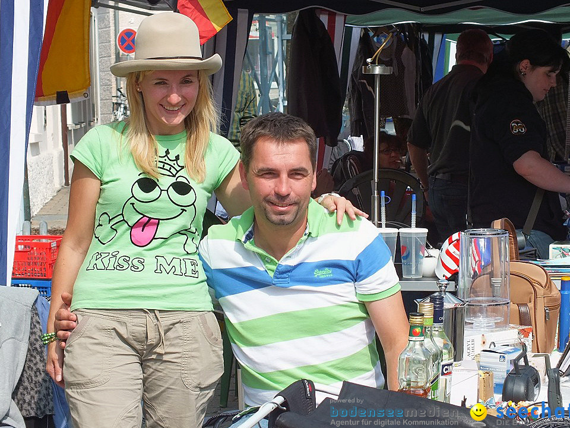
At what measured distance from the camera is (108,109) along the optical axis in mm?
19828

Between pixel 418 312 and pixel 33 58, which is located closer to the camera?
pixel 418 312

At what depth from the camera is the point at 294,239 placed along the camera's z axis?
232 cm

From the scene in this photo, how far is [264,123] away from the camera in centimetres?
230

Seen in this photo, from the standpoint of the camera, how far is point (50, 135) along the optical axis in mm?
12287

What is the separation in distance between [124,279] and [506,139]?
228 centimetres

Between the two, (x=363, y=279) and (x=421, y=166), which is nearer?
(x=363, y=279)

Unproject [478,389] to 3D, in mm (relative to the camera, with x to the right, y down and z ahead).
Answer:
(530, 481, 1987)

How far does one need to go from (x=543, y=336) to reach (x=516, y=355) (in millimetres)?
568

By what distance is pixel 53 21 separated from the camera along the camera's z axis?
4.66m

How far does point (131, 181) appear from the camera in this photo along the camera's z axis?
2289mm

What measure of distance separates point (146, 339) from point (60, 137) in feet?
39.5

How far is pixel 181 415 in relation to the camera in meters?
2.27

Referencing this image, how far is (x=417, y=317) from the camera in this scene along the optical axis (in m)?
1.80

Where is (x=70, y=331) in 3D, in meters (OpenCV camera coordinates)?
(-0.66, 0.36, 2.24)

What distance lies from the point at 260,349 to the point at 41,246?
1716 mm

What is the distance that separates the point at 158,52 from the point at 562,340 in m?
1.83

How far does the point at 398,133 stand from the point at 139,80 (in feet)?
16.3

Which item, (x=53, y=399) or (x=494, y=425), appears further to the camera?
(x=53, y=399)

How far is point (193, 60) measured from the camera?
2405 millimetres

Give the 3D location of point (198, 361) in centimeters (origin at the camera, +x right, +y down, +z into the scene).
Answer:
(-27, 46, 228)

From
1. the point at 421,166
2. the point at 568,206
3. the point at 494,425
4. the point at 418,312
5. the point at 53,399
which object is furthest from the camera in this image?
the point at 421,166

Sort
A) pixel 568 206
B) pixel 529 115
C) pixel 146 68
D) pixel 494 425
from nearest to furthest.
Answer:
1. pixel 494 425
2. pixel 146 68
3. pixel 529 115
4. pixel 568 206
